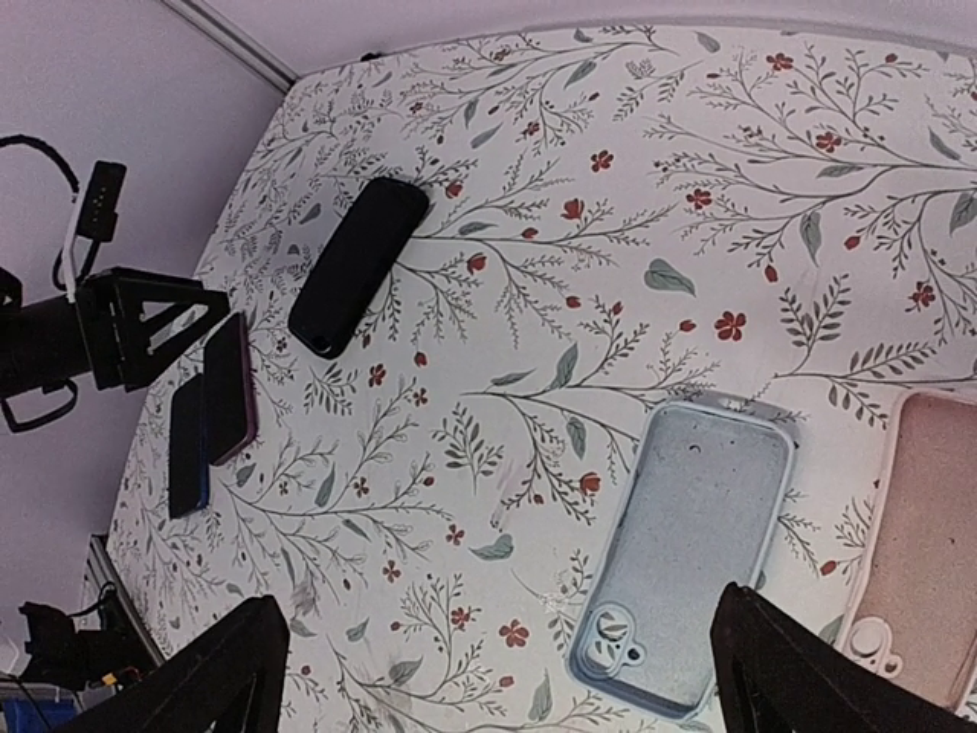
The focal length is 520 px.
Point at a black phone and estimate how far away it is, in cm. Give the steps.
Location: (388, 209)
Opposite edges: (306, 346), (403, 181)
Span in the image = √((403 − 306)² + (346 − 181)²) = 191 px
Actual span ≈ 15.1 cm
Distance = focal length × actual span / span in the image = 520 × 15.1 / 191 = 41.1 cm
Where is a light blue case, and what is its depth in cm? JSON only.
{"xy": [696, 515], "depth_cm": 23.1}
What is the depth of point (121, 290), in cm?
24.9
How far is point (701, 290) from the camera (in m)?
0.262
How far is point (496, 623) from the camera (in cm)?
26.6
